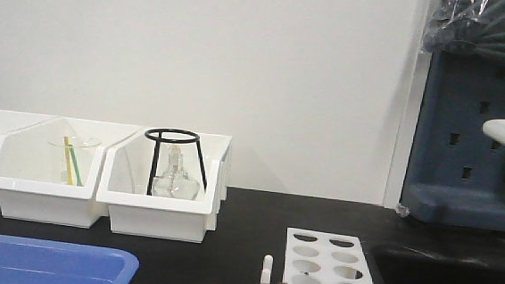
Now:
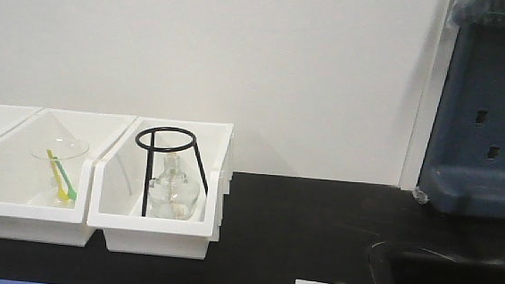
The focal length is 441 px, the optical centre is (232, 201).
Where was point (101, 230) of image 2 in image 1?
[106, 214]
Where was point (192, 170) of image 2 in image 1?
[193, 168]
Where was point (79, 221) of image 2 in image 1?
[89, 197]
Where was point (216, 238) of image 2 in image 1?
[213, 227]
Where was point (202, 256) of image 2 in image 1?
[200, 240]
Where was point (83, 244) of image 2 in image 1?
[88, 225]
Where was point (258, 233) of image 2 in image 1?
[252, 229]
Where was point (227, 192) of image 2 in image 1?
[224, 198]
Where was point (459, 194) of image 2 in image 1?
[437, 204]
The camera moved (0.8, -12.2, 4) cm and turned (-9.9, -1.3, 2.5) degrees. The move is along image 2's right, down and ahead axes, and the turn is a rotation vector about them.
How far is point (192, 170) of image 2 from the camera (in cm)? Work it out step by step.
Same point in image 1: (193, 168)
Lens distortion: small
Corrected for the turn = (193, 168) rotated by (9.9, 1.3, -2.5) degrees = (199, 91)
Parallax in y = 91 - 170 = -79 px
Pixels from centre = 91 - 201 = -110 px
Depth = (focal length * move down - pixels from centre * move ahead) / parallax = (441 * (-12.2) - (-110) * 4) / (-79) = (-5380.2 - (-440)) / (-79) = -4940.2 / (-79) = 62.5 cm
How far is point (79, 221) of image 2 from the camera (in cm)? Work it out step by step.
Same point in image 1: (89, 197)
Lens distortion: small
Corrected for the turn = (89, 197) rotated by (9.9, 1.3, -2.5) degrees = (96, 126)
Parallax in y = 126 - 221 = -95 px
Pixels from centre = 126 - 201 = -75 px
Depth = (focal length * move down - pixels from centre * move ahead) / parallax = (441 * (-12.2) - (-75) * 4) / (-95) = (-5380.2 - (-300)) / (-95) = -5080.2 / (-95) = 53.5 cm
